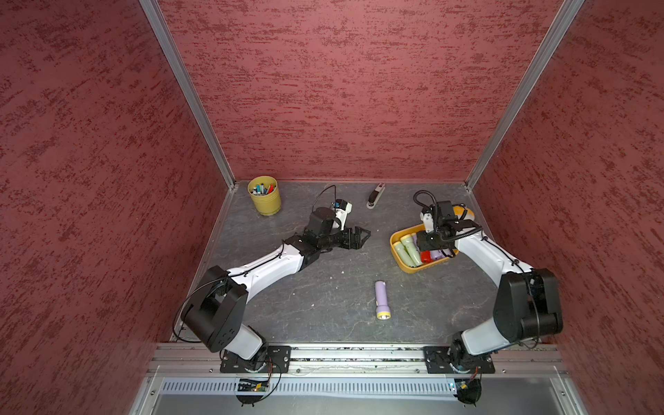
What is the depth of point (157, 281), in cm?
77.2
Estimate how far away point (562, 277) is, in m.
0.761
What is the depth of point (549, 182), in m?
0.812
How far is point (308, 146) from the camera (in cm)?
109.6
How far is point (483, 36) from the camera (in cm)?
78.1
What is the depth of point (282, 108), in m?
0.960
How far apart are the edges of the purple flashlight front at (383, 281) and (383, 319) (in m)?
0.124
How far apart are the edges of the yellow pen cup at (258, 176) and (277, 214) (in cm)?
17.5
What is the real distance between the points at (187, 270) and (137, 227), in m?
0.295
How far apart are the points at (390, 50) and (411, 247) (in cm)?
68.3
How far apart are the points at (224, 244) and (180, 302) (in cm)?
24.9
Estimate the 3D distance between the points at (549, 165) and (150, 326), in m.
1.332
